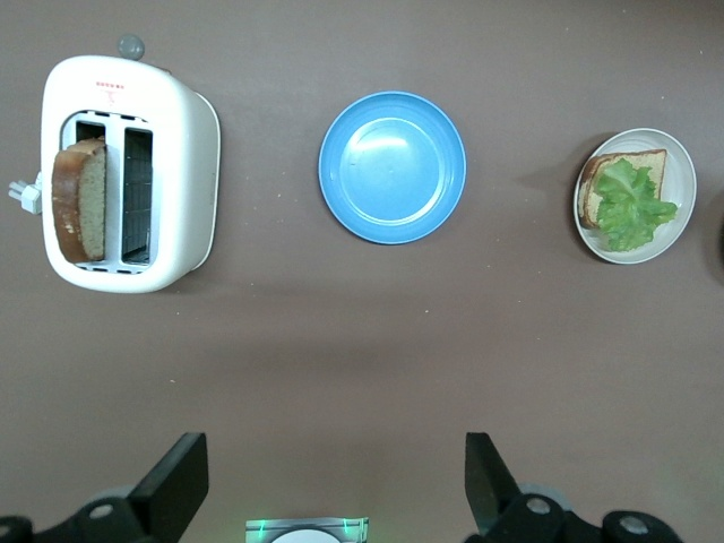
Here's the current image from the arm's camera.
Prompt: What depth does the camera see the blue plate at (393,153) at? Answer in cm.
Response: 59.4 centimetres

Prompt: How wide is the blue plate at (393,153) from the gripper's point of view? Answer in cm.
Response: 19.8 centimetres

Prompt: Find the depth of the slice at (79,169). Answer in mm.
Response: 361 millimetres

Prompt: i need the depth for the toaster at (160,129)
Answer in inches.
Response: 16.1 inches

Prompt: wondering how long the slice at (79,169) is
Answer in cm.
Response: 10.4 centimetres

